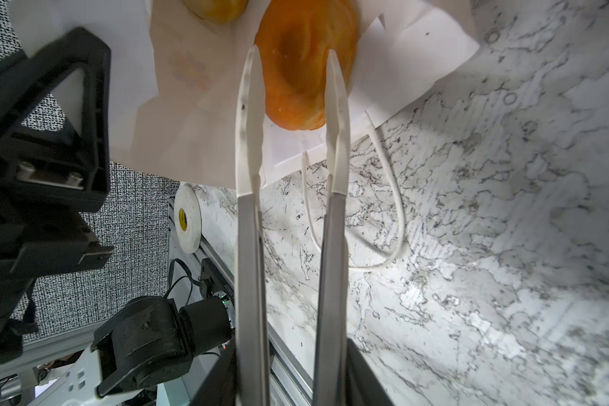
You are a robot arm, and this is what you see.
How should the jaws travel relative to themselves to get to the round bun at (x=302, y=28) in inches? Number only. Count right and up and forward as positive. -> [0.3, 4.4, 4.4]
